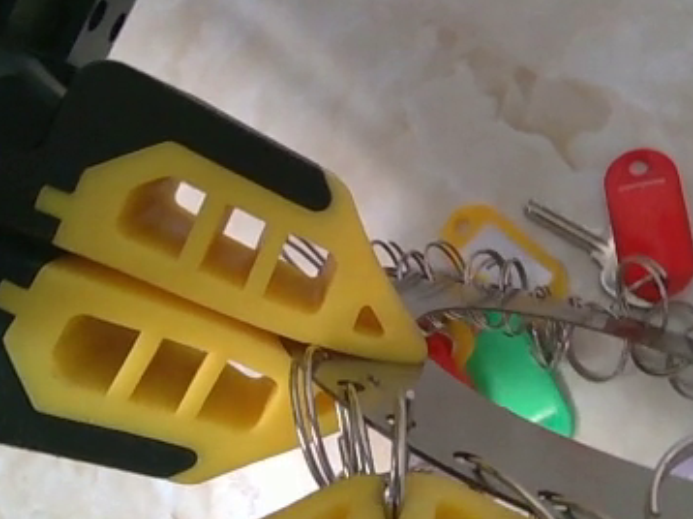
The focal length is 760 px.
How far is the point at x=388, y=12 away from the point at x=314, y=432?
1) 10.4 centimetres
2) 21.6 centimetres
2)
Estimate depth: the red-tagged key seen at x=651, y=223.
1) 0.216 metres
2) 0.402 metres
1)
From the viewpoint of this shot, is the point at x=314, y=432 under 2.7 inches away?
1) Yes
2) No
2)
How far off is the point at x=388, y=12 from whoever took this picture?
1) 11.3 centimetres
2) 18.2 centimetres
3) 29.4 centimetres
3)
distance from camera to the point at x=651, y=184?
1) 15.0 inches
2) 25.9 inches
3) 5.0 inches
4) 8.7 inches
4)
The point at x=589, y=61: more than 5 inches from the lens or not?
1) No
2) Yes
2)
